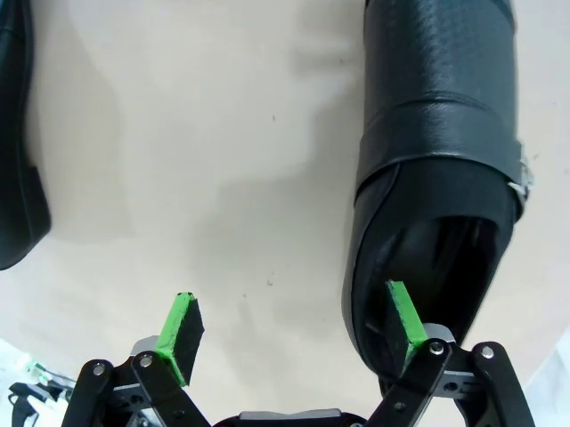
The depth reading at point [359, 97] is 6.9 inches.
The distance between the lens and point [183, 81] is 8.0 inches.
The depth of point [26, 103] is 10.0 inches.
